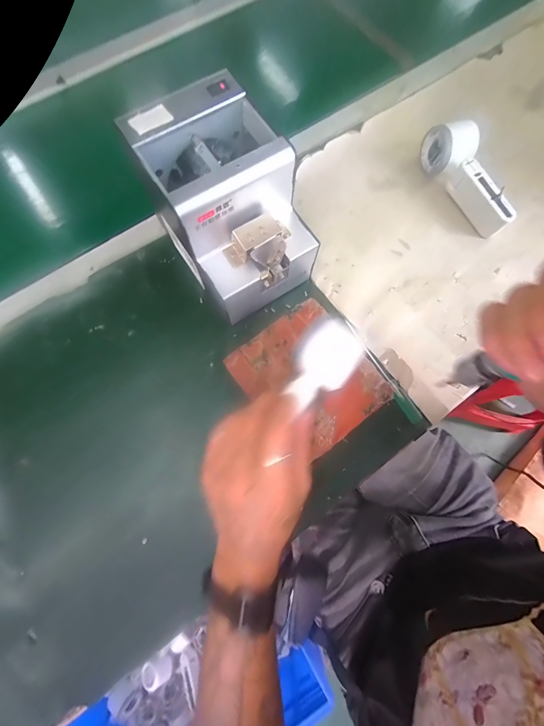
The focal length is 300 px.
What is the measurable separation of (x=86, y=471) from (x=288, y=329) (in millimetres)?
288

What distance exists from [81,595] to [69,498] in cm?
9.9

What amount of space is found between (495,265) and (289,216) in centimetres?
29.0

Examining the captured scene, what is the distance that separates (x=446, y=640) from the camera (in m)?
0.239

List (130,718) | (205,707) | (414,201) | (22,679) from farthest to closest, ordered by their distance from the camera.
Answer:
(130,718)
(414,201)
(22,679)
(205,707)

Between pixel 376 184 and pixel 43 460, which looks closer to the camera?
pixel 43 460

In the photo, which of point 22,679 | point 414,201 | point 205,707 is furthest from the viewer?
point 414,201

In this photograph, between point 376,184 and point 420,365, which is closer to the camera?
point 420,365

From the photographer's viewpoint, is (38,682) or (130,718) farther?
(130,718)

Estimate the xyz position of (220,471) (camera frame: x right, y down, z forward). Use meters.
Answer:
(-0.043, 0.090, 0.245)

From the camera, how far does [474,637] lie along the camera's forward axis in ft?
0.754

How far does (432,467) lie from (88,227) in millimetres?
1358

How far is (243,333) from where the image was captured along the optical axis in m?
0.374

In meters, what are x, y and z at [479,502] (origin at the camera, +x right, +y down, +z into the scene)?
(0.295, 0.198, 0.419)

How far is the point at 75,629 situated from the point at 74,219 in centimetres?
128.4

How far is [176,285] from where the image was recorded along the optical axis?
1.268ft

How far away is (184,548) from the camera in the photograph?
34.0 cm

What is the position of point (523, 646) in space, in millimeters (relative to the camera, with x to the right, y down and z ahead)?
(178, 201, 210)

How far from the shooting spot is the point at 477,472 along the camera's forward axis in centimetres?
43.8

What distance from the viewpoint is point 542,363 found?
0.161 m

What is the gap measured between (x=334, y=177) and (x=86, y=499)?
52.8 cm

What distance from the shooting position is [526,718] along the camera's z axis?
171mm

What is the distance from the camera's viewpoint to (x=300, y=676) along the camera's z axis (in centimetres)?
63.1
